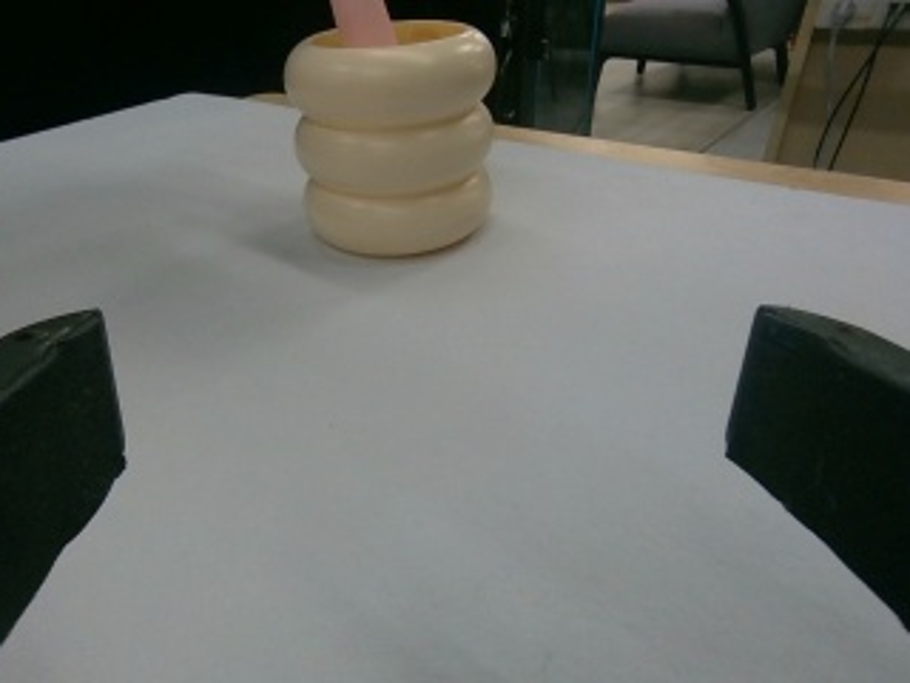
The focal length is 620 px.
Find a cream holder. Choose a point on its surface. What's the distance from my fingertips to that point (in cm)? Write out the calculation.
Where the fingertips would meet: pixel (428, 377), depth ≈ 11.2 cm
Cream holder: pixel (396, 129), depth ≈ 28.2 cm
Ahead = object depth − fingertip depth = 28.2 − 11.2 = 17.0 cm
Right of the fingertips ≈ -0.1 cm
Down from the fingertips ≈ -10.3 cm
Total distance = √(ahead² + right² + down²) = √(17.0² + (-0.1)² + (-10.3)²) = 19.9 cm
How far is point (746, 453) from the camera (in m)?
0.088
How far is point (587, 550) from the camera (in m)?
0.165
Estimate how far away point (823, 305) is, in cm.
25.3
